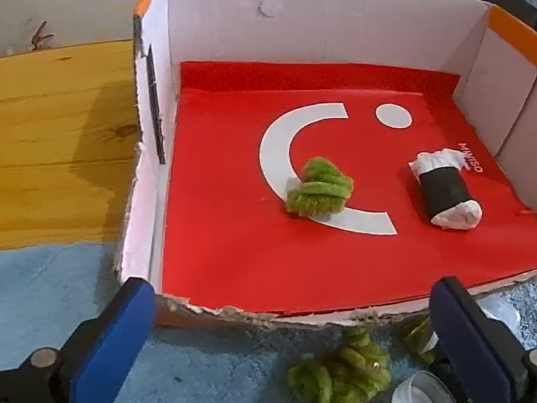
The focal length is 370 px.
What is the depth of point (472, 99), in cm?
32.1
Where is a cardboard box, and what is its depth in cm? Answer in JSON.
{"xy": [519, 90], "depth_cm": 25.8}
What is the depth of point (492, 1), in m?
0.831
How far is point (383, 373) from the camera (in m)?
0.142
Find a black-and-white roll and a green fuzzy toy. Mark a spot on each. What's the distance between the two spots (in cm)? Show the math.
Black-and-white roll: at (451, 208), depth: about 21.7 cm
Green fuzzy toy: at (326, 188), depth: about 20.6 cm
Gap in the image plane: about 8.1 cm
Depth gap = 21.7 - 20.6 = 1.1 cm
Distance = sqrt(gap in the image plane^2 + depth gap^2) = sqrt(8.1^2 + 1.1^2) = 8.2 cm
